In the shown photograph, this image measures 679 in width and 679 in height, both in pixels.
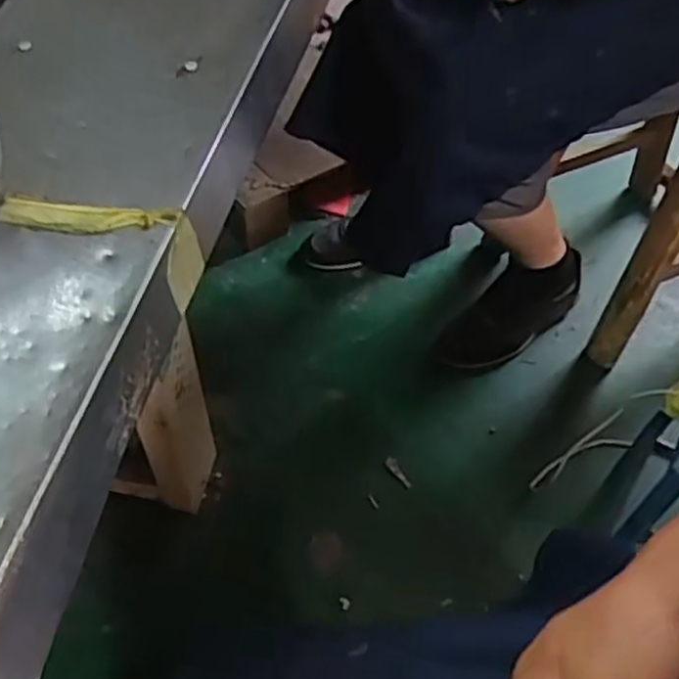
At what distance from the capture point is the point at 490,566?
39.75 inches

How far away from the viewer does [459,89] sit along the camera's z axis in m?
0.849

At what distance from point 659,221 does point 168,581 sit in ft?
2.666

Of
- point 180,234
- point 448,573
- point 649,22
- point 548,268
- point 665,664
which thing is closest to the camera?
point 665,664

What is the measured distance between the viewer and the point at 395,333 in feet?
4.113

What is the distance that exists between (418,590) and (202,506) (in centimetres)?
30.9

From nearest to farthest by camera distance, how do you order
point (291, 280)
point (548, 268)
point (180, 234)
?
point (180, 234)
point (548, 268)
point (291, 280)

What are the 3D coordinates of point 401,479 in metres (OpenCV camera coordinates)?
(0.087, 0.198, 1.088)

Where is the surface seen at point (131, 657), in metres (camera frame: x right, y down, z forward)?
(-0.260, 0.399, 0.941)

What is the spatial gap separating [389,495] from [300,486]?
0.413 ft

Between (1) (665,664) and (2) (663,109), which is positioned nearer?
(1) (665,664)

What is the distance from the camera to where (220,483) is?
1.071m

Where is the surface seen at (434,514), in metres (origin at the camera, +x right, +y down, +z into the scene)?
(0.130, 0.239, 1.060)

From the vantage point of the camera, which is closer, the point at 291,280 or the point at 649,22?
the point at 649,22

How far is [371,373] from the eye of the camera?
1.207m

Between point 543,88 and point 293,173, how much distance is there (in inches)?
22.31

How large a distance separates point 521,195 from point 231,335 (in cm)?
50.3

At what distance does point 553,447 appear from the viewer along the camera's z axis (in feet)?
3.629

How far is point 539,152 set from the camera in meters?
0.901

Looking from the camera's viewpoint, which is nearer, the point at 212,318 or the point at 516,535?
the point at 516,535

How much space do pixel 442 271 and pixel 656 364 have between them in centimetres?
37.3

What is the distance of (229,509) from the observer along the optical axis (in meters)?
1.049

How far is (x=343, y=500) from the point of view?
1.075m
